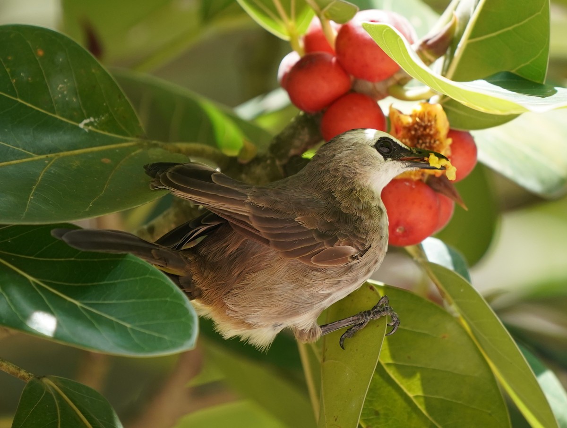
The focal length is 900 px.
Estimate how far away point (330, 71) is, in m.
0.338
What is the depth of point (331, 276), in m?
0.341
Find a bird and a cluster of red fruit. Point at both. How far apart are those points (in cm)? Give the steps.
Bird: at (276, 239), depth ≈ 33.6 cm
Cluster of red fruit: at (363, 111), depth ≈ 33.4 cm
Gap in the image plane ≈ 5.7 cm
Depth gap = 33.6 - 33.4 = 0.2 cm
Straight-line distance = sqrt(gap in the image plane^2 + depth gap^2) = sqrt(5.7^2 + 0.2^2) = 5.7 cm
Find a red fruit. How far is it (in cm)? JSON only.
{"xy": [366, 48], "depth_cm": 32.9}
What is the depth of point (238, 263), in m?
0.348
